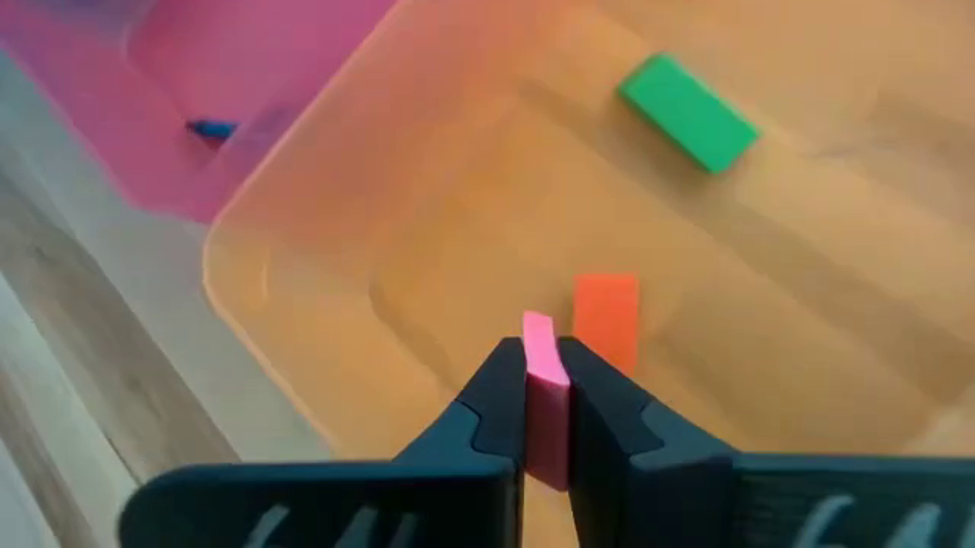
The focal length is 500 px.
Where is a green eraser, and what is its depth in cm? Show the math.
Location: (689, 110)
Opposite edges: (637, 68), (738, 156)
Size in the image = √((738 - 637)² + (156 - 68)²) = 134 px
Physical size ≈ 4.7 cm
Distance = focal length · physical size / size in the image = 500 · 4.7 / 134 = 17.5 cm
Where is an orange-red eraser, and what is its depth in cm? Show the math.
Location: (608, 314)
Opposite edges: (571, 322), (637, 324)
Size in the image = √((637 - 571)² + (324 - 322)²) = 66 px
Physical size ≈ 2.1 cm
Distance = focal length · physical size / size in the image = 500 · 2.1 / 66 = 15.9 cm
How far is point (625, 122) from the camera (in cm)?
17.8
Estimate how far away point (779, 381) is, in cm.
15.1
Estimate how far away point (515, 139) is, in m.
0.188
